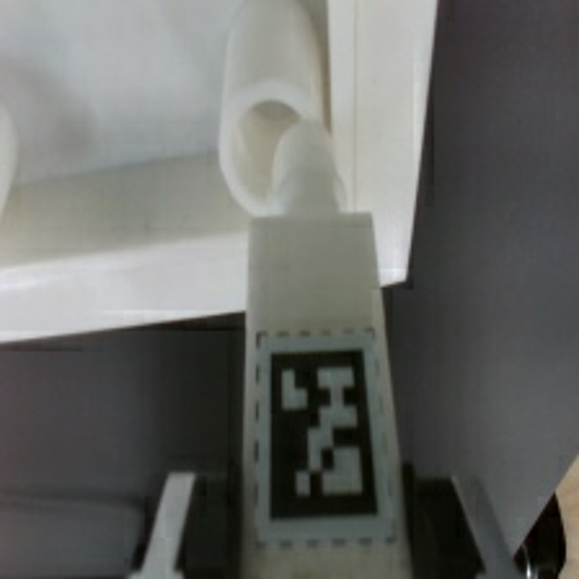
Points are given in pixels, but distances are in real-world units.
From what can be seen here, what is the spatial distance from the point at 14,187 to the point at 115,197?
0.150ft

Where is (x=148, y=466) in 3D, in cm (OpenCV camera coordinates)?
(-11.0, 7.7, 31.0)

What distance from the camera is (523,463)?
12.64 inches

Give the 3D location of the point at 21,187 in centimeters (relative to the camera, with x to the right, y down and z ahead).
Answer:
(-11.2, -2.3, 16.9)

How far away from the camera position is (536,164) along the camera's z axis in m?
0.175

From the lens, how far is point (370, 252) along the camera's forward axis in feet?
0.290

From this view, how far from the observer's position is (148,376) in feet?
0.818

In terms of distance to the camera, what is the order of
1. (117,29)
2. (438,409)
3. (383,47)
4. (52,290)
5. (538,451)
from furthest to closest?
(538,451) > (438,409) > (52,290) > (117,29) > (383,47)

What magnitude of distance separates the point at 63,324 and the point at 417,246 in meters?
0.159

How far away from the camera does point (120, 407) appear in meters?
0.266

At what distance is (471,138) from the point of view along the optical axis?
167 millimetres

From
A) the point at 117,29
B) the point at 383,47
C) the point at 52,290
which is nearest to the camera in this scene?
the point at 383,47

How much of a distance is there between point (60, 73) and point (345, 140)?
0.337ft

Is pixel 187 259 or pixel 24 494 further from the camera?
pixel 24 494

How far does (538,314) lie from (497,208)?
0.065 m

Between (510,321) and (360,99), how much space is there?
152 mm

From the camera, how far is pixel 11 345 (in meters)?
0.231

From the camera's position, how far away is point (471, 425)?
0.288m

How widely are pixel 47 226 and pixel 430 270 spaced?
17.1cm

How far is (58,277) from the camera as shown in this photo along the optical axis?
0.515 feet

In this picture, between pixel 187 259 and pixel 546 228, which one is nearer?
pixel 187 259

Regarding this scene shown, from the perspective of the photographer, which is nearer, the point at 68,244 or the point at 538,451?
the point at 68,244

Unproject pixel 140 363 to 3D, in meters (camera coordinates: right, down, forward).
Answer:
(-0.090, 0.026, 0.242)
